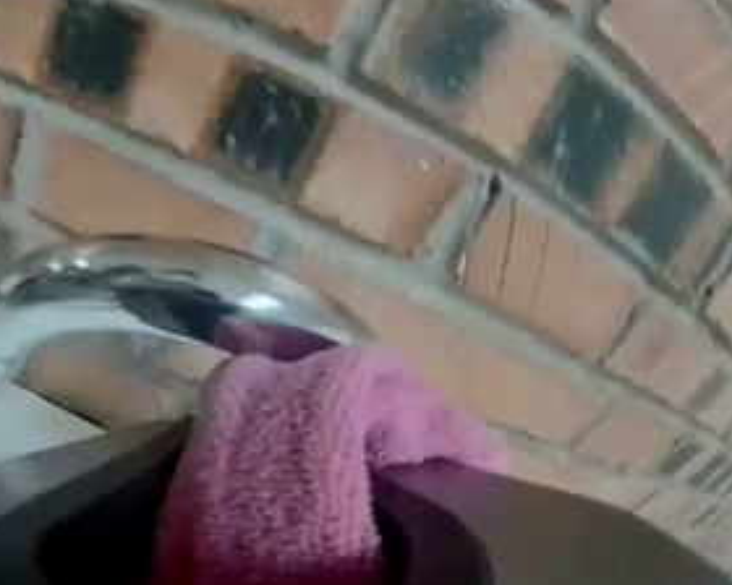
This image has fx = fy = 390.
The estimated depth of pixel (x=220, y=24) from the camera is 11.5 centimeters.
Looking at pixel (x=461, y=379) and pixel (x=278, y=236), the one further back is pixel (x=461, y=379).
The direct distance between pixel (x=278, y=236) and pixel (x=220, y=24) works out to 8.8 centimeters.
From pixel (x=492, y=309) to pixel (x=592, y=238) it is 5.7 centimeters.
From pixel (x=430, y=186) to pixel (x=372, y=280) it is 4.9 centimeters.
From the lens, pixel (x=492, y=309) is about 20.0 centimeters away.
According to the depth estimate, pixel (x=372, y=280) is 18.3 centimeters from the camera.
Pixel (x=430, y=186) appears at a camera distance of 16.1 centimeters.
